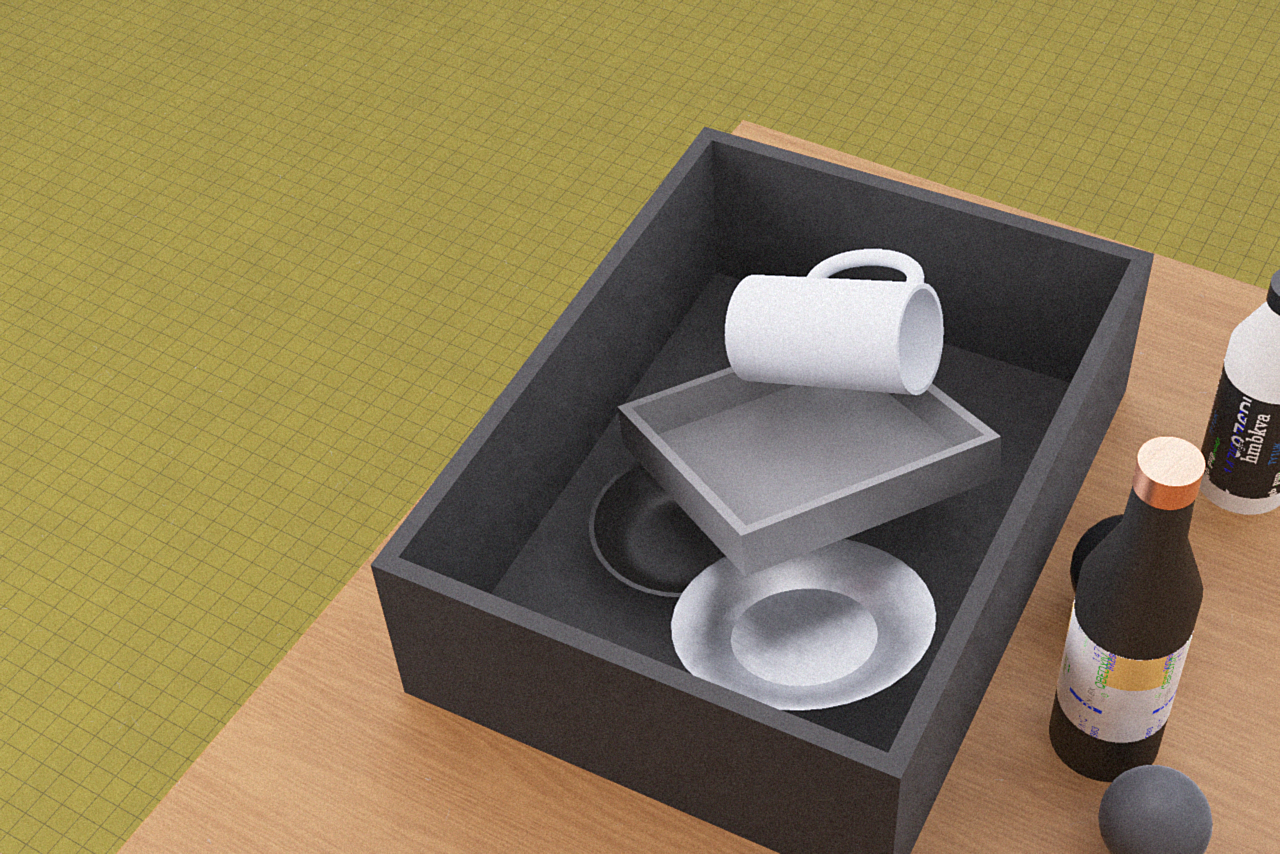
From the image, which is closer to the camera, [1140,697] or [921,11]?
[1140,697]

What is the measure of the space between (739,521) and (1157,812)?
0.875ft

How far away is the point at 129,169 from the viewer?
2.34 metres

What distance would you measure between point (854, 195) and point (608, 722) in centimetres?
39.3

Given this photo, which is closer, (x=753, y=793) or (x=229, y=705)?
(x=753, y=793)

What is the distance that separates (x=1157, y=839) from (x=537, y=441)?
413mm

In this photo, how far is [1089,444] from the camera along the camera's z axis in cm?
109.9

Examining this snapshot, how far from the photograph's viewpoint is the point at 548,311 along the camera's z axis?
212.4cm

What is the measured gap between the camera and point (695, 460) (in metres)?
1.11

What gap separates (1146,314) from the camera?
1.23 meters

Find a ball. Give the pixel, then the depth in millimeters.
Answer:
(1155, 813), 914 millimeters

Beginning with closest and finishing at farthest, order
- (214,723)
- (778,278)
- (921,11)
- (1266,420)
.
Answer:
(1266,420) < (778,278) < (214,723) < (921,11)

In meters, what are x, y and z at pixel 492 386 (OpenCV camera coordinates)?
(-0.166, -0.045, 2.048)

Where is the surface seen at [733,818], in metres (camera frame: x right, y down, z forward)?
(0.050, 0.208, 0.968)

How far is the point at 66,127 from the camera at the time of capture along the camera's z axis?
2.41 meters

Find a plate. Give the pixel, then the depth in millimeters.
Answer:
[806, 626], 1031 millimeters

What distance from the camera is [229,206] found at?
7.488 ft

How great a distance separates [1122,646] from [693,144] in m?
0.46

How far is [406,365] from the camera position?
2.08 metres
